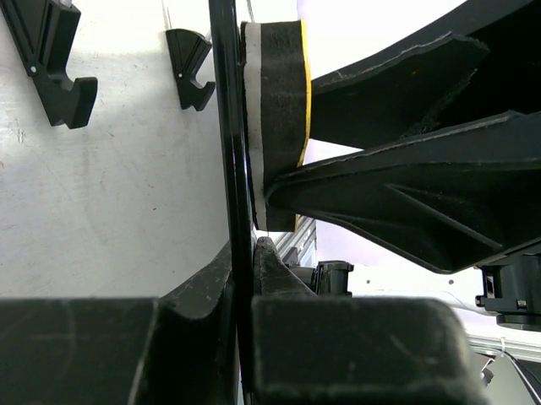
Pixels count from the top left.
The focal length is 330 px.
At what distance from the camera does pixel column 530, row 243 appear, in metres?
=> 0.102
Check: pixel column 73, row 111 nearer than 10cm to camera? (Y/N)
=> N.
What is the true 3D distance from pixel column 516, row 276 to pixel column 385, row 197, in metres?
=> 0.375
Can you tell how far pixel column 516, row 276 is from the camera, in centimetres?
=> 37.3
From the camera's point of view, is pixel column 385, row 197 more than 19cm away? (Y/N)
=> N.
